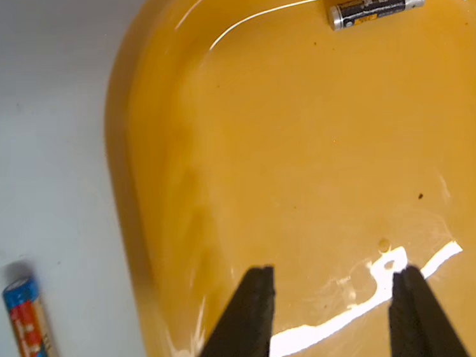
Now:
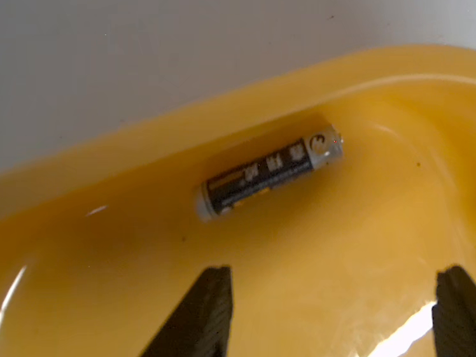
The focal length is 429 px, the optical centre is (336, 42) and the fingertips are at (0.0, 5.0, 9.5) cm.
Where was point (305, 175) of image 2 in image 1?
[399, 12]
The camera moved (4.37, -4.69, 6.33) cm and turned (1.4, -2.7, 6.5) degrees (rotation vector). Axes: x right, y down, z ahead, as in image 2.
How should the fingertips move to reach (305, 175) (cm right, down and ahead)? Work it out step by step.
In image 1: (399, 12)
Lens distortion: small
Without the rotation = (399, 12) rotated by (-1.4, 2.7, -6.5) degrees = (416, 14)
Parallax in y = 14 - 175 = -161 px
Pixels from centre = 14 - 42 = -28 px
Depth = (focal length * move down - pixels from centre * move ahead) / parallax = (429 * (-4.69) - (-28) * 6.33) / (-161) = (-2012.01 - (-177.24)) / (-161) = -1834.77 / (-161) = 11.4 cm
Right of the camera ≈ -0.8 cm
Down from the camera ≈ 3.3 cm
Offset = (right, down, depth) - fingertips = (-0.8, 3.3, 11.4) - (0.0, 5.0, 9.5) = (-0.8, -1.7, 1.9) cm
Between the fingers? no
